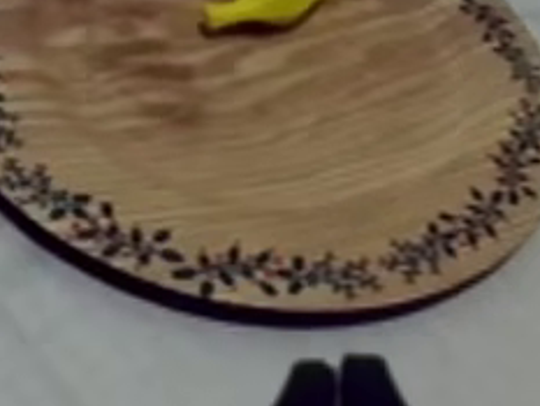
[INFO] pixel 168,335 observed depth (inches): 12.2
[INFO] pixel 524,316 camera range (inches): 14.1
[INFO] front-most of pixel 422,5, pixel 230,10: pixel 230,10
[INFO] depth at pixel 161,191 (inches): 13.4
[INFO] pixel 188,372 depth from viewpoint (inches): 11.9
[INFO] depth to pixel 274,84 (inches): 15.8
